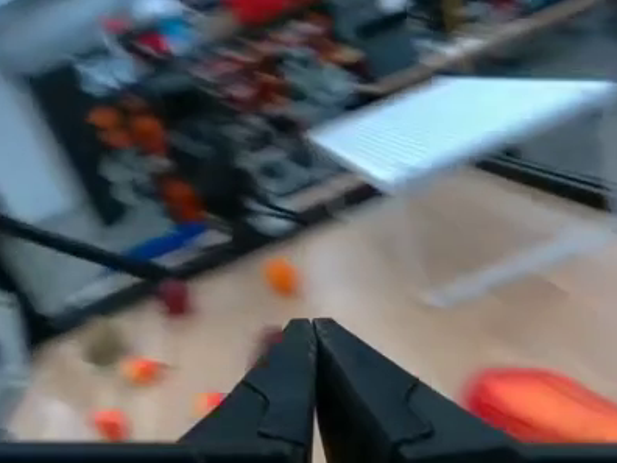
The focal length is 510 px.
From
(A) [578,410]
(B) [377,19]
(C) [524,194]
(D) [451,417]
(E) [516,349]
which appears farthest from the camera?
(B) [377,19]

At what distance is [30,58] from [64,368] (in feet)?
10.526

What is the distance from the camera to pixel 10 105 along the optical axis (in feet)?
11.139

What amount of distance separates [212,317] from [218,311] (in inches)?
0.48

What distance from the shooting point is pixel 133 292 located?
2.500 ft

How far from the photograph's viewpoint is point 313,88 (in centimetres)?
228.7

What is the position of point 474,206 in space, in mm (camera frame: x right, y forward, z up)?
(208, 663, 31)

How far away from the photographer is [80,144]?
11.184ft

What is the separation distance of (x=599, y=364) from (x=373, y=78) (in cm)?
206.8

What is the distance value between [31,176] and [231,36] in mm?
2172

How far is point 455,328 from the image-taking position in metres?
0.456

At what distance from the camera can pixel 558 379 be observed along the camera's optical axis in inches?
11.76

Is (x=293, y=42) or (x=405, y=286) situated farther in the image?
(x=293, y=42)

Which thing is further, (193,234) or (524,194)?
(193,234)

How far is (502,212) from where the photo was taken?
0.620 metres

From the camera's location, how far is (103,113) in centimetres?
261.4

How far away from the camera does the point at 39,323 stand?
0.740 m

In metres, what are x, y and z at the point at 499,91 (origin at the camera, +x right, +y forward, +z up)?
(0.206, 0.576, 0.152)

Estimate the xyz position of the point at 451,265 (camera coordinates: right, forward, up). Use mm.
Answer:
(149, 551, -37)

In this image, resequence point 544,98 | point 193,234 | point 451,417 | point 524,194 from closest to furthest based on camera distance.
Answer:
point 451,417, point 544,98, point 524,194, point 193,234

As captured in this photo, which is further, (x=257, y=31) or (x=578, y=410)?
(x=257, y=31)

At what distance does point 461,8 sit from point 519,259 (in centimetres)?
244.5

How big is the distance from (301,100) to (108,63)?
1.229 m
